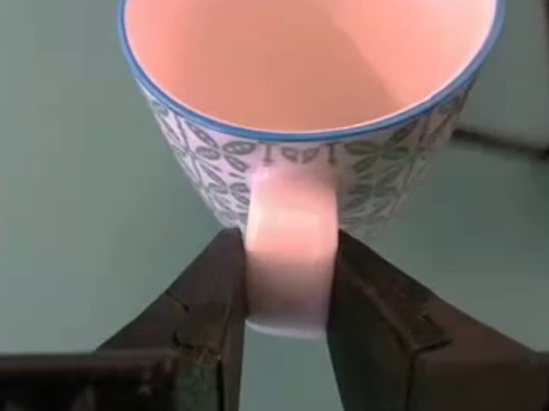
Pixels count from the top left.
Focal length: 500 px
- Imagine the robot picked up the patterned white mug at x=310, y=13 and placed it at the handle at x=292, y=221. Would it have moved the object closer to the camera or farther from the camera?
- closer
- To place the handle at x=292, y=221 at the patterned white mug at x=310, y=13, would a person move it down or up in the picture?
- up
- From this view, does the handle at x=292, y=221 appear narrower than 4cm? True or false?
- true
